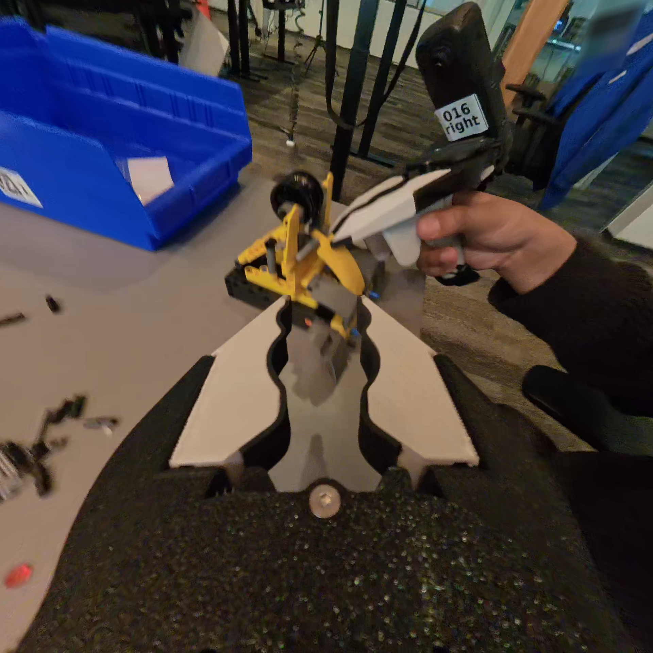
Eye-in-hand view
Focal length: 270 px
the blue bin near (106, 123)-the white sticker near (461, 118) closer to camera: white sticker
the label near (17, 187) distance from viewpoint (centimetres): 25.3
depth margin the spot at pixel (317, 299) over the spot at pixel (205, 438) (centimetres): 13.1
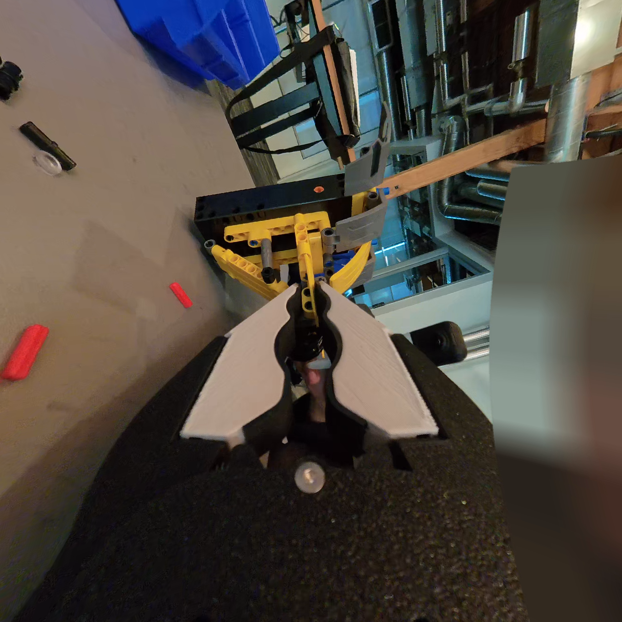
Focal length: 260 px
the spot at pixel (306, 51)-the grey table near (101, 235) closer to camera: grey table near (101, 235)
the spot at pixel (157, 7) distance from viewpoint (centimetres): 18.1
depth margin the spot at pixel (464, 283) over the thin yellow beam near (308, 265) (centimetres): 283.6
